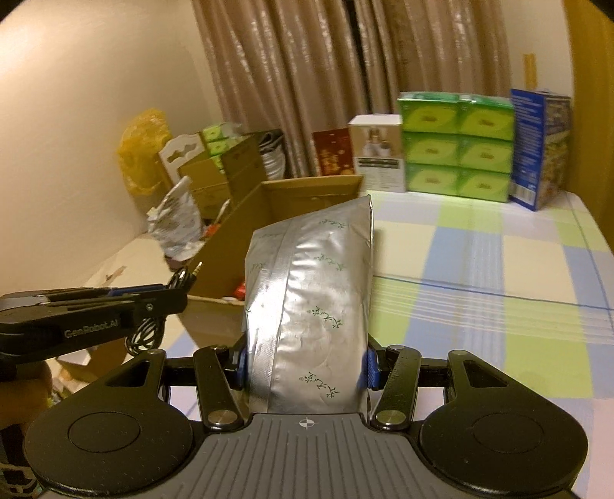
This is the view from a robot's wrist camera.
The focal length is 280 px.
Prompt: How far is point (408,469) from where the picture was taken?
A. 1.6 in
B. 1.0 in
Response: A.

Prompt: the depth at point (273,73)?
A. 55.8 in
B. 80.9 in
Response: A.

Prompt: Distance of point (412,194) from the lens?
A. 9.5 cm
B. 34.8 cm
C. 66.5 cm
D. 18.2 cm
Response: C.

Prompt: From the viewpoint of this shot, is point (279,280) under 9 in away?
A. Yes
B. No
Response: A.

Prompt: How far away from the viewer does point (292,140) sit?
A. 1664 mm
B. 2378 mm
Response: A.

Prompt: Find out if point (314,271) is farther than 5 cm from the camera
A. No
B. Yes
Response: B.

